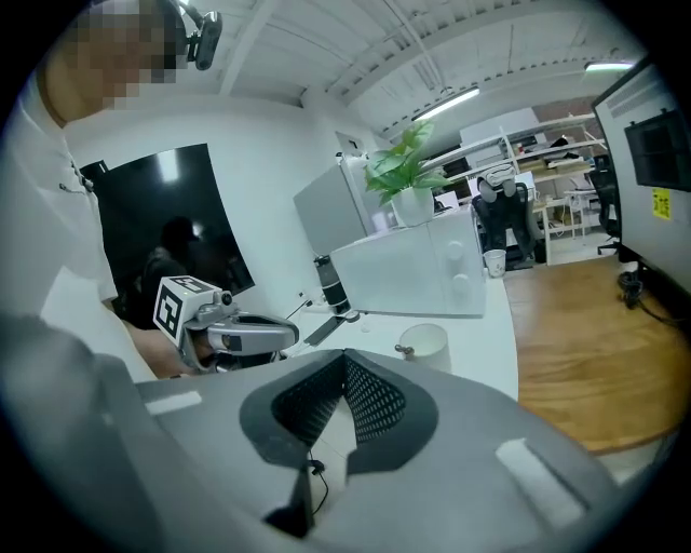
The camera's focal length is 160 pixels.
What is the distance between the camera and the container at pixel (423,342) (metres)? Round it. Maybe 0.24 metres.
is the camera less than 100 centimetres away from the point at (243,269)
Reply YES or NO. YES
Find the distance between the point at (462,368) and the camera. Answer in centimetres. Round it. Roughly 24 centimetres.
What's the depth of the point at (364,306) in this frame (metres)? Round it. Maybe 0.59 metres.
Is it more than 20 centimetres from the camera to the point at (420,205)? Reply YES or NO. YES
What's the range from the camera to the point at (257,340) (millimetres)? The point at (257,340) sits about 163 millimetres away.
